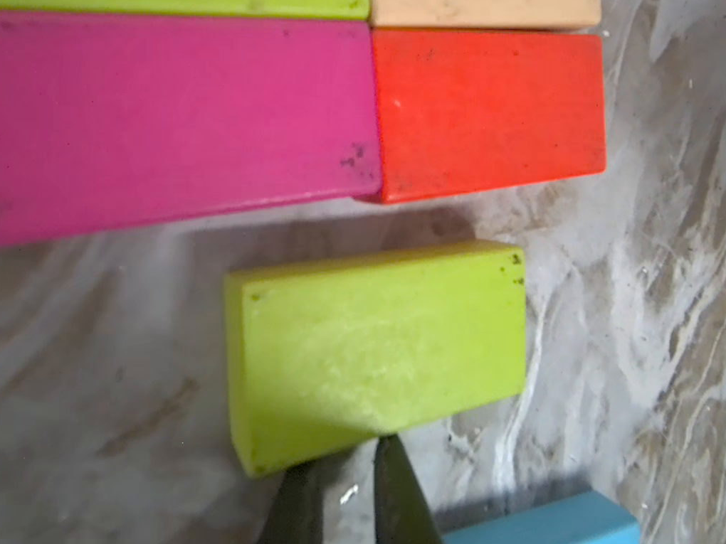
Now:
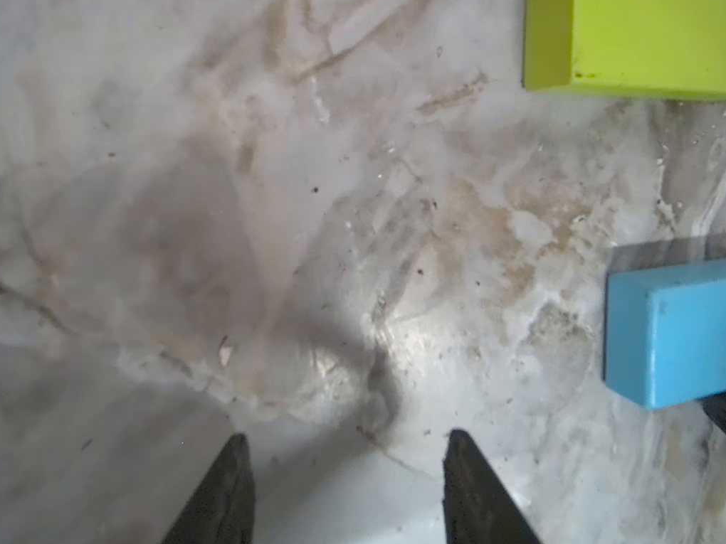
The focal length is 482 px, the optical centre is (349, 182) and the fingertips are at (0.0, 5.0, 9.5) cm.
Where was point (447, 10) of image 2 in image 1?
[125, 321]
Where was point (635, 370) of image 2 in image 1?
out of view
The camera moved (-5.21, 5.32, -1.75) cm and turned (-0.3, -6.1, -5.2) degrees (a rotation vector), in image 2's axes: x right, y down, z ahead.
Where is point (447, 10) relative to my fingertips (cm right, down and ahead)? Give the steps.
In image 1: (125, 321)
Lens distortion: small
Without the rotation = (125, 321) rotated by (0.3, 6.1, 5.2) degrees = (174, 295)
Shift in y = 295 - 10 = 285 px
Pixels from centre = 295 - 182 = 113 px
Depth = (focal length * move down - pixels from centre * move ahead) / shift = (482 * 5.32 - 113 * (-1.75)) / 285 = (2564.24 - (-197.75)) / 285 = 2761.99 / 285 = 9.7 cm
Right of the camera: about 2.0 cm
Down from the camera: about -3.3 cm
From the fingertips = (right, down, depth) - fingertips = (2.0, -3.3, 9.7) - (0.0, 5.0, 9.5) = (2.0, -8.3, 0.2) cm
Between the fingers? no
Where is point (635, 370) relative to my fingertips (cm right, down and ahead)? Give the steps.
In image 1: out of view, so can't triangulate
Depth: about 11.8 cm
Right of the camera: about 7.0 cm
Down from the camera: about 4.3 cm
From the fingertips = (right, down, depth) - fingertips = (7.0, 4.3, 11.8) - (0.0, 5.0, 9.5) = (7.0, -0.7, 2.3) cm
Between the fingers? no
